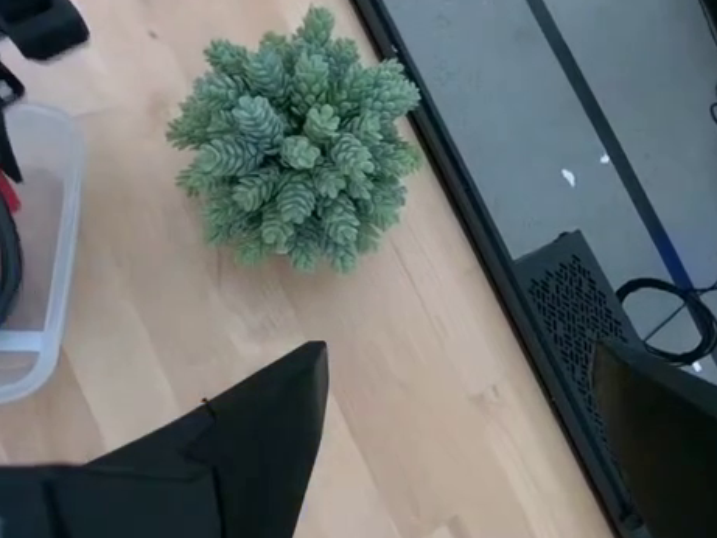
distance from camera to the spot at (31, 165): 0.359 metres
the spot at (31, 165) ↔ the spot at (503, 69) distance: 1.491 metres
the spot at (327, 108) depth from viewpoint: 0.272 metres
